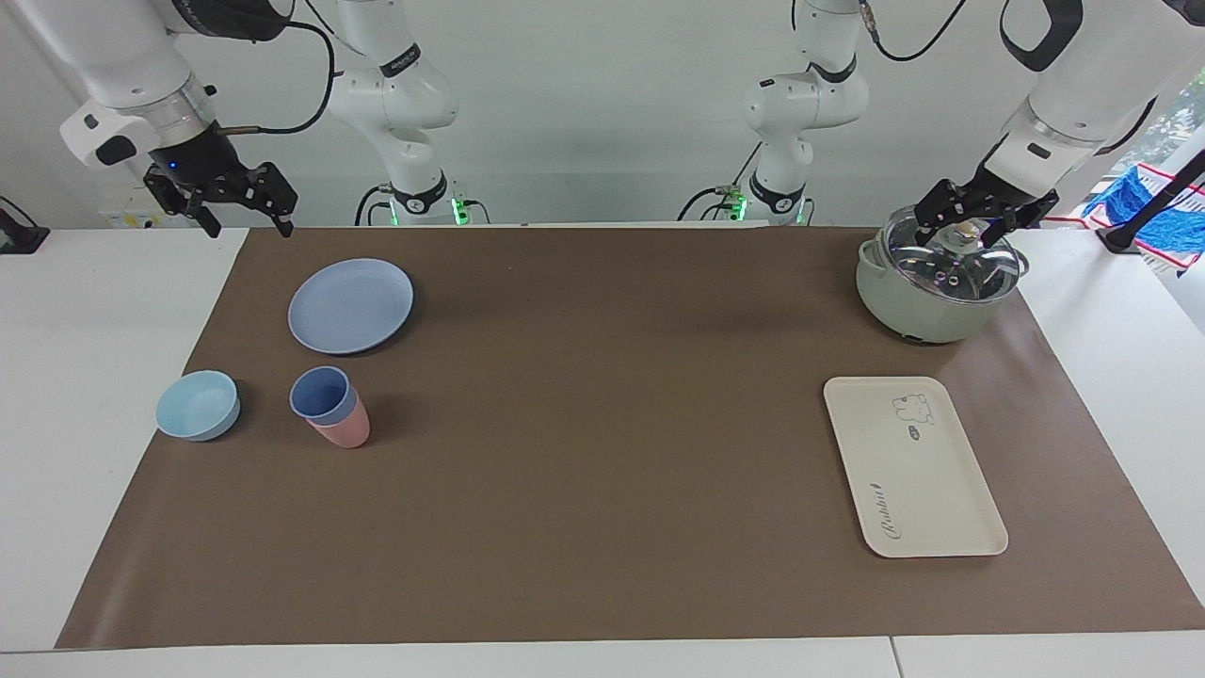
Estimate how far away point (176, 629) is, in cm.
78.0
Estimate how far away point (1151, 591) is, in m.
0.834
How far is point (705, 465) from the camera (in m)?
0.930
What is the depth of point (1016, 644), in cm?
79.0
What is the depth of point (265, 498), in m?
0.887
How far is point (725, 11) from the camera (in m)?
1.498
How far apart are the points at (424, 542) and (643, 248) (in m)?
0.702
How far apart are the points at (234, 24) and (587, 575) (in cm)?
77.0
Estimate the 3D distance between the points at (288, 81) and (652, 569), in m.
1.605
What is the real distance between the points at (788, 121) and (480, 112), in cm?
94.7
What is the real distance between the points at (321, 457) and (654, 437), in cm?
54.0
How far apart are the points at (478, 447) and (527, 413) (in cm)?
9.8
